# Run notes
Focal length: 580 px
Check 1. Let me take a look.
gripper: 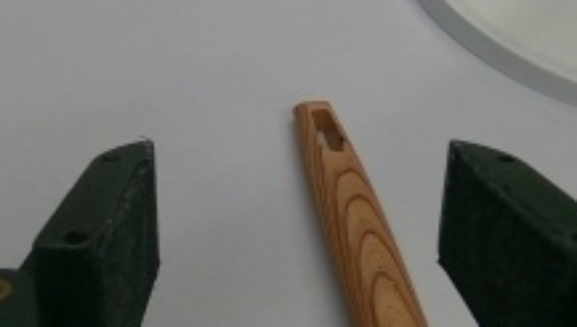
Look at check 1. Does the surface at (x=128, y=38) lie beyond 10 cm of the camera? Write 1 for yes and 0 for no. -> 1
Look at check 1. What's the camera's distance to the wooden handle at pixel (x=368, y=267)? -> 18.2 cm
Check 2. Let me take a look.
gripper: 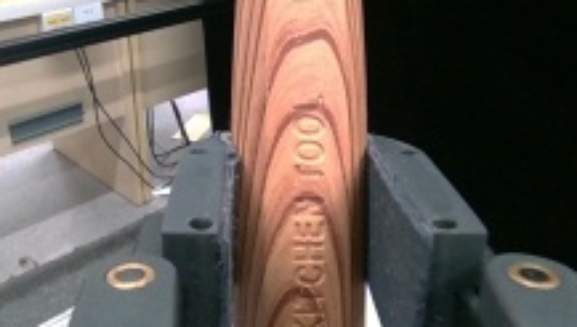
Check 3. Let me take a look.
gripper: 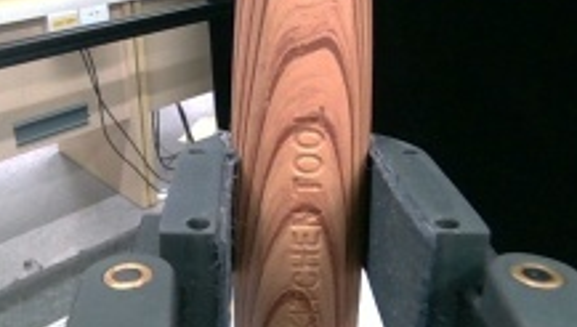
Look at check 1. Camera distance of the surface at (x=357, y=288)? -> 18.0 cm
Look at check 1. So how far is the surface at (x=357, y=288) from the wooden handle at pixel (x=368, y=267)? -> 0.8 cm
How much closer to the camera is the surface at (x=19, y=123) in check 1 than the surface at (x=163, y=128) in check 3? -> 157.5 cm
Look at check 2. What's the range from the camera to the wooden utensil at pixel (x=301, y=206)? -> 9.6 cm
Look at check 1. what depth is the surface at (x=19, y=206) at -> 19.0 cm
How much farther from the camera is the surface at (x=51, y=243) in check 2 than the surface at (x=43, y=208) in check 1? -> 141.9 cm
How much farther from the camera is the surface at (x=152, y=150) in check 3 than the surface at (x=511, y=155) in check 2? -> 61.4 cm
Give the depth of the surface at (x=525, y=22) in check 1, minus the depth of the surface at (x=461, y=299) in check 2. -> 20.9 cm
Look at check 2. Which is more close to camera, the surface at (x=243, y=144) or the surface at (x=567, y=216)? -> The surface at (x=243, y=144)
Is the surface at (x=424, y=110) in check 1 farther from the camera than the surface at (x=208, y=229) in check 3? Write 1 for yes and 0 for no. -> 1
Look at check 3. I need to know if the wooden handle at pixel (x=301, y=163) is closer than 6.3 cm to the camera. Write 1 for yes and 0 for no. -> 0
